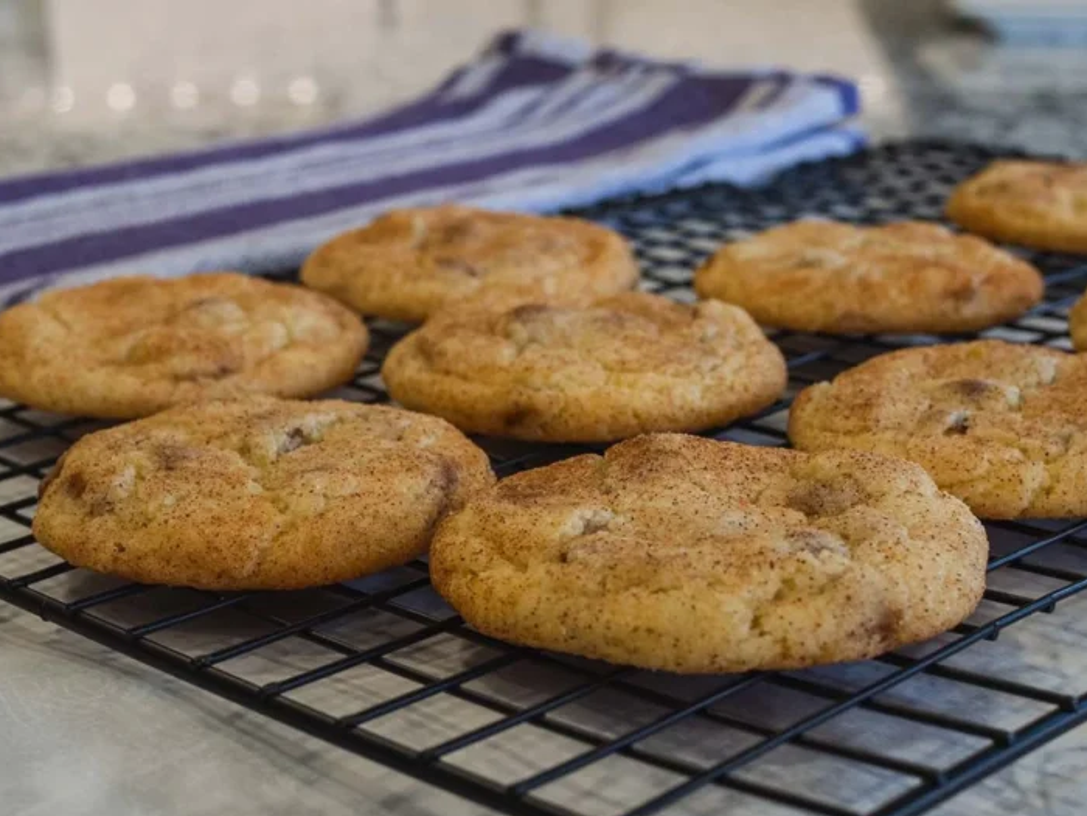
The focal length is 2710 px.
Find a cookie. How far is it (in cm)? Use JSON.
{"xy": [713, 555], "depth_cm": 42.6}
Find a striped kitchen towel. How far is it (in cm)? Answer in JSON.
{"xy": [373, 168], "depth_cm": 68.4}
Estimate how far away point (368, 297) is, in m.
0.570
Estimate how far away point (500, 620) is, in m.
0.429
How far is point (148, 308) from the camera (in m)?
0.541
